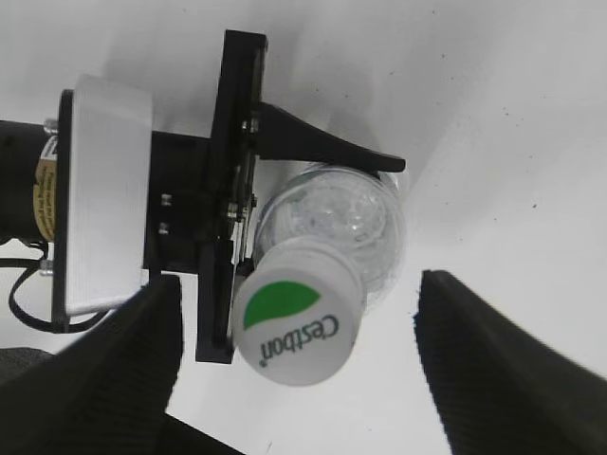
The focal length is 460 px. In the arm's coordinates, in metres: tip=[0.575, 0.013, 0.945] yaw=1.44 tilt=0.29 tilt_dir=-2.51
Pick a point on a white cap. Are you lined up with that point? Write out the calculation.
White cap: pixel (300, 303)
Where the gripper would land: (301, 307)
Gap right in the picture ≈ 0.003 m
Gap up in the picture ≈ 0.008 m
Picture right, in the arm's axes = (cos(yaw), sin(yaw)) = (cos(1.44), sin(1.44)) = (0.130, 0.991)
Picture up, in the arm's axes = (-sin(yaw), cos(yaw)) = (-0.991, 0.130)
Move = gap right × picture right + gap up × picture up = 0.003 × (0.130, 0.991) + 0.008 × (-0.991, 0.130) = (-0.008, 0.004) m
Target = tip + move = (0.575, 0.013) + (-0.008, 0.004) = (0.567, 0.017) m
Distance to move = √((-0.008)² + 0.004²) = 0.009 m
Lined up (within 0.02 m)? 0.009 < 0.02, so yes
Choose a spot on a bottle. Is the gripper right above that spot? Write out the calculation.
Bottle: pixel (308, 251)
Where the gripper would land: (301, 307)
Gap right in the picture ≈ 0.003 m
Gap up in the picture ≈ 0.018 m
Picture right, in the arm's axes = (cos(yaw), sin(yaw)) = (cos(1.44), sin(1.44)) = (0.130, 0.991)
Picture up, in the arm's axes = (-sin(yaw), cos(yaw)) = (-0.991, 0.130)
Move = gap right × picture right + gap up × picture up = 0.003 × (0.130, 0.991) + 0.018 × (-0.991, 0.130) = (-0.017, 0.005) m
Target = tip + move = (0.575, 0.013) + (-0.017, 0.005) = (0.558, 0.018) m
Distance to move = √((-0.017)² + 0.005²) = 0.018 m
Lined up (within 0.02 m)? 0.018 < 0.02, so yes
